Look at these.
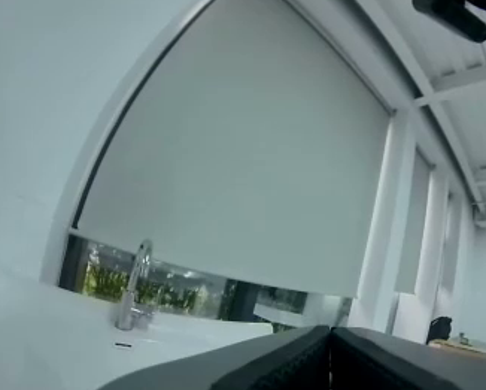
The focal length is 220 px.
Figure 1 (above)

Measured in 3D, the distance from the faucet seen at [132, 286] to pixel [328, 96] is 135 cm.
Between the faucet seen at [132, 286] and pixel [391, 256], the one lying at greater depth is pixel [391, 256].
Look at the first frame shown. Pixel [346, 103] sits 135 cm from the camera.
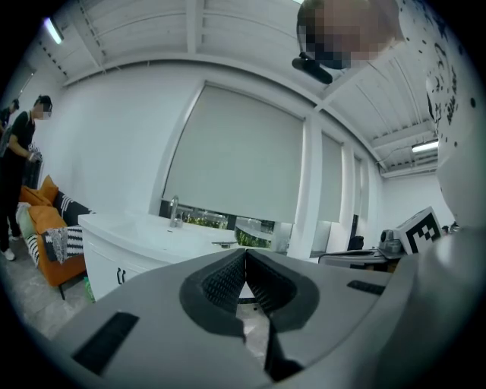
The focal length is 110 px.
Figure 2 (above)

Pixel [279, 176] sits 113 cm from the camera.
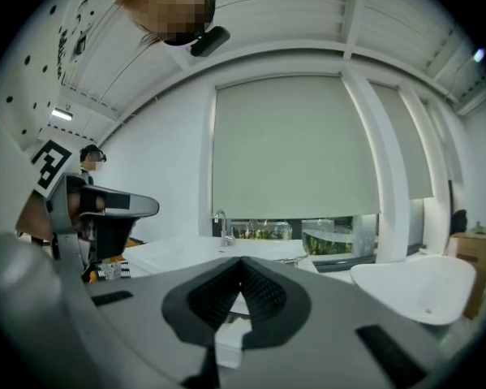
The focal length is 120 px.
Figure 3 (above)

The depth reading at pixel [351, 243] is 114 cm.
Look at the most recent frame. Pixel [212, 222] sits 113 cm from the camera.
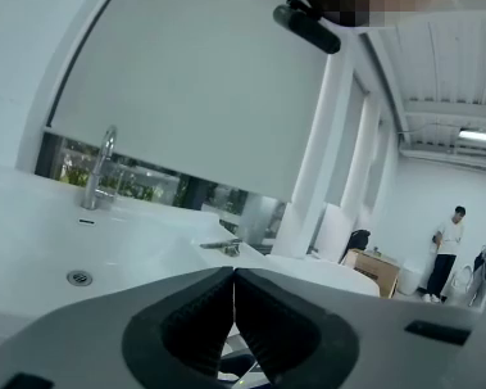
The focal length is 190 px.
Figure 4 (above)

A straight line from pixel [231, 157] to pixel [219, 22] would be 73 cm long.
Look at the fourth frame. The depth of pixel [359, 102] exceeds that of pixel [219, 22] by 123 cm.
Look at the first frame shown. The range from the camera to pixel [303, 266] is 112 cm.
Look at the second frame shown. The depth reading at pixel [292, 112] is 126 cm.
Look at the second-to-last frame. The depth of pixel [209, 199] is 110 cm.
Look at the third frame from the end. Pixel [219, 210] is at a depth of 88 cm.
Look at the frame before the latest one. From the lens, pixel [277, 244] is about 75 cm away.
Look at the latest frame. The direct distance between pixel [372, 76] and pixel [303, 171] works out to 152 cm.
